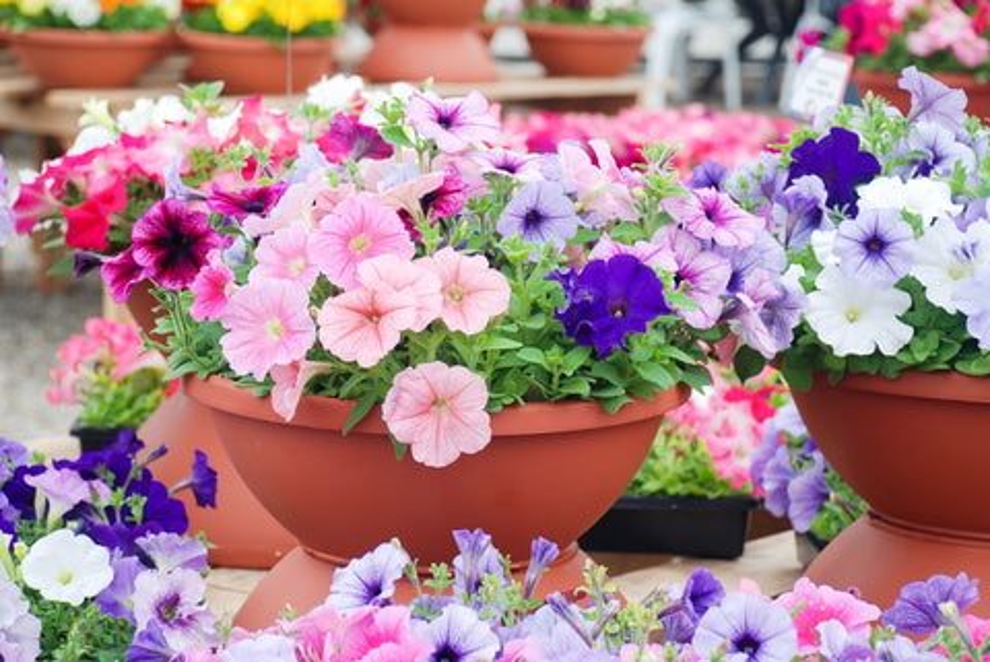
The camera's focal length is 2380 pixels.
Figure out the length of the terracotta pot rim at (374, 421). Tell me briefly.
Around 0.34 metres, longest side.
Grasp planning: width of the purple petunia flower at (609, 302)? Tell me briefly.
It measures about 0.07 metres.
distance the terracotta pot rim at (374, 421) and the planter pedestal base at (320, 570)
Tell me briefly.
Close to 0.17 metres.
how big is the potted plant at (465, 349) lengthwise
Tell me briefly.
Somewhere around 0.54 metres.
